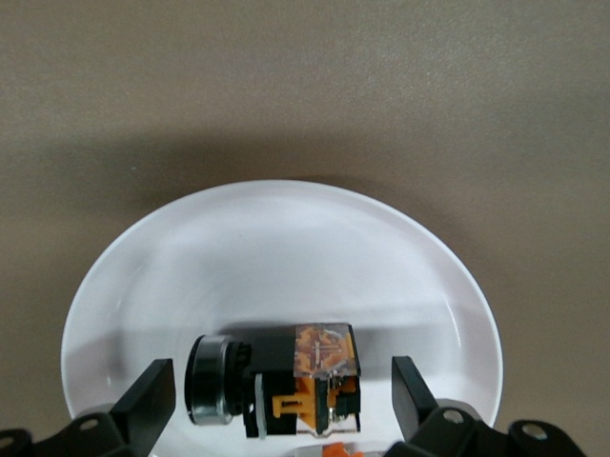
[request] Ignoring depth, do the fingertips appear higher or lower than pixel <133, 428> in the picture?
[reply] higher
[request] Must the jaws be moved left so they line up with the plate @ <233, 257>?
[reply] yes
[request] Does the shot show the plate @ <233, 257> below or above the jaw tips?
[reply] above
